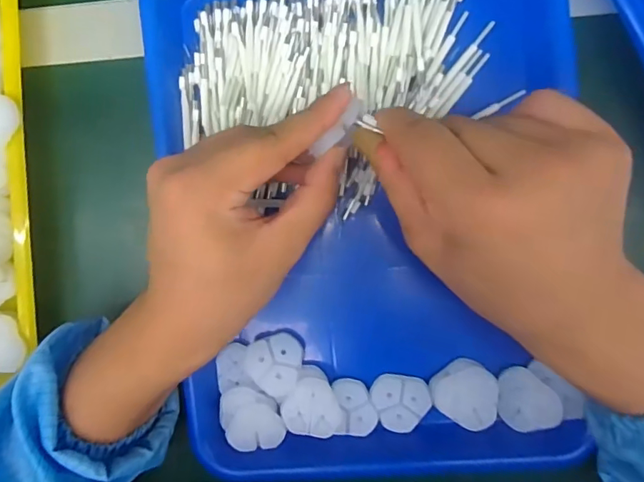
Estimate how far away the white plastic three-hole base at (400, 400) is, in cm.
31.4
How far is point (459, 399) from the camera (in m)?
0.30
